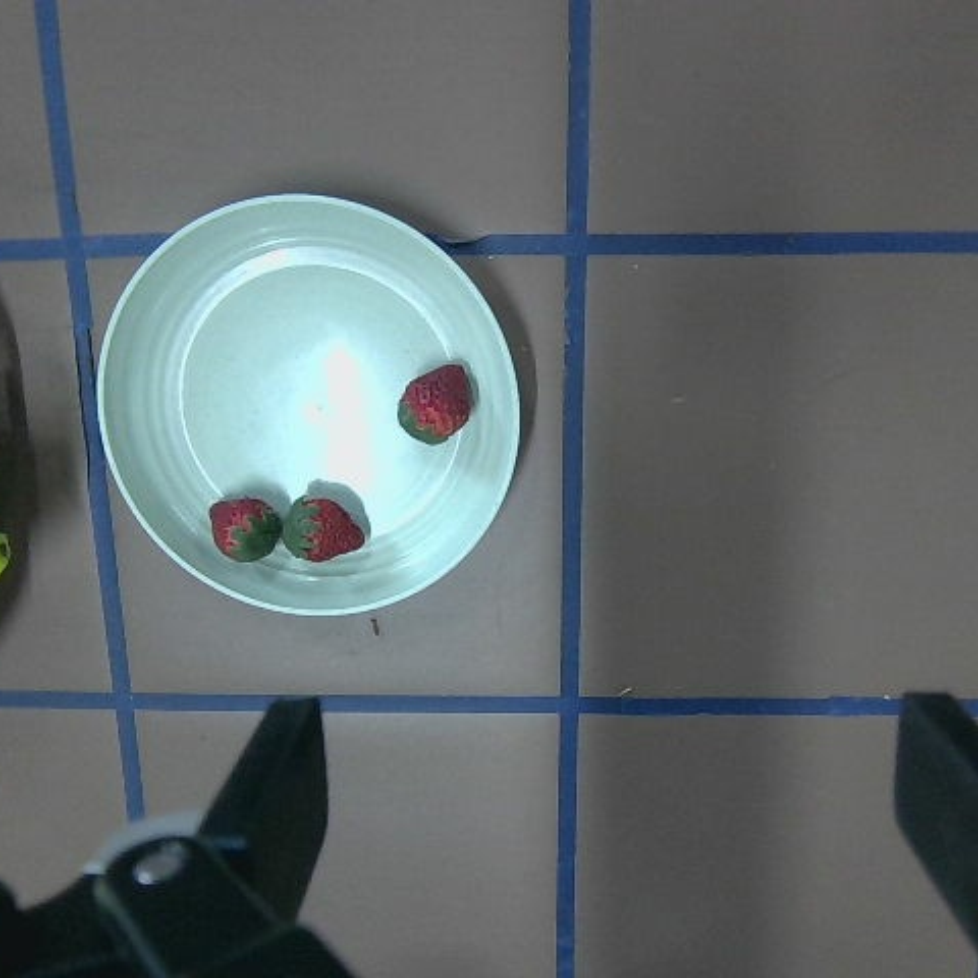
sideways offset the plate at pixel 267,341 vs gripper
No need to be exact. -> 148 mm left
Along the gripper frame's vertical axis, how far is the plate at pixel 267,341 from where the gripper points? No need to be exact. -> 45 mm up
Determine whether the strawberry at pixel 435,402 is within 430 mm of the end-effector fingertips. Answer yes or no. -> yes
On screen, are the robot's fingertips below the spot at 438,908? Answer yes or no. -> no
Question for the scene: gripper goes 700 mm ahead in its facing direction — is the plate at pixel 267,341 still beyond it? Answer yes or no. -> no
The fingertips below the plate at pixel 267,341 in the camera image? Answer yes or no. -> yes
